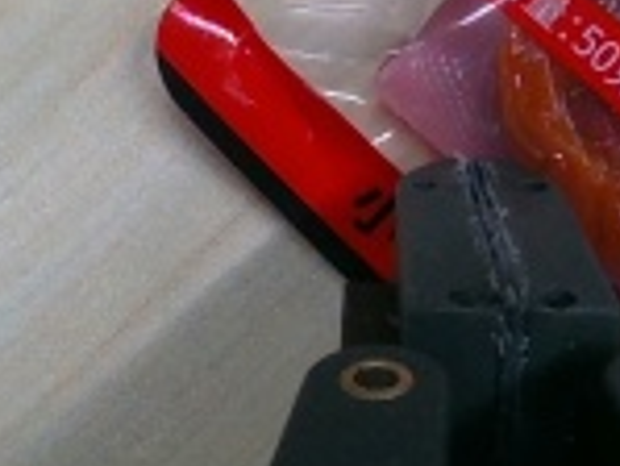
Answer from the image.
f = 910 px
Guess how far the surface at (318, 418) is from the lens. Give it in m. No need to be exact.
0.06 m.
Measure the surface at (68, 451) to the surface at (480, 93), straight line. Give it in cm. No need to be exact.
6 cm.
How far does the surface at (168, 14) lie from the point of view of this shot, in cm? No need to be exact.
12 cm.
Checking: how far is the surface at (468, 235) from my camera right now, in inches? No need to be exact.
3 in.
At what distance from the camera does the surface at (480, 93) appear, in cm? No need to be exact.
10 cm.
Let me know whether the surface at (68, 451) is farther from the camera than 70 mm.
Yes.
